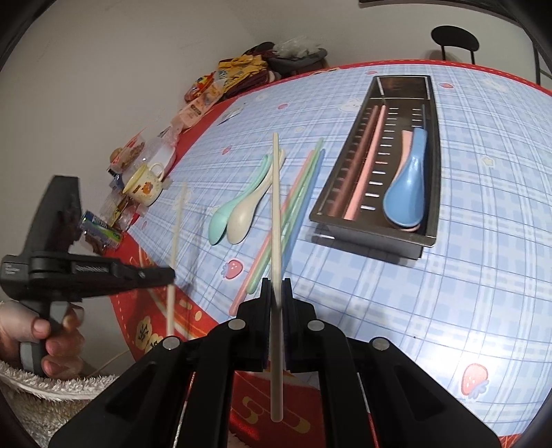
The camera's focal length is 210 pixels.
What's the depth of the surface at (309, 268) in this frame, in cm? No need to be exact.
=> 19
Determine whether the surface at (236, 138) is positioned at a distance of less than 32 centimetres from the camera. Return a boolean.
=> false
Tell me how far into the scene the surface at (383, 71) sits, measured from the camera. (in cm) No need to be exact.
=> 32
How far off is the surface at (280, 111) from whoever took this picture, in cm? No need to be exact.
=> 41
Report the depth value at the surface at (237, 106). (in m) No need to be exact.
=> 0.59
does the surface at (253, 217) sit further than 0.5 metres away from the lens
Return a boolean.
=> false
